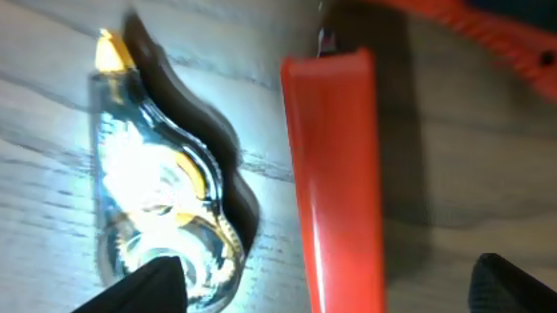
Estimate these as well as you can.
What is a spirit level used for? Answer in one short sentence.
A spirit level is used to check whether a surface is perfectly horizontal or vertical.
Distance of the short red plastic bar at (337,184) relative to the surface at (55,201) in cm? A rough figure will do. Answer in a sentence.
The surface at (55,201) and the short red plastic bar at (337,184) sit about 10 cm from each other.
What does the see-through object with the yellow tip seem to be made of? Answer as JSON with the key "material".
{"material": "plastic"}
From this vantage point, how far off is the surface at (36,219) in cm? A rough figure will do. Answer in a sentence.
From the lens, the surface at (36,219) is about 16 cm away.
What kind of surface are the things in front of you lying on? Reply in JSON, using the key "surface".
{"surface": "wood-grain surface"}
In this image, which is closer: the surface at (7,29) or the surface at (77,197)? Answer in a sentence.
Of the two, the surface at (7,29) and the surface at (77,197), the one nearest the camera is the surface at (7,29).
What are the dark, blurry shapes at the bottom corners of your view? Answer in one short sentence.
They are most likely the tips of your own gripper's fingers.
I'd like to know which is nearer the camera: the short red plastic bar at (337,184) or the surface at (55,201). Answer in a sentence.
In the comparison between the short red plastic bar at (337,184) and the surface at (55,201), the closer to the camera is the short red plastic bar at (337,184).
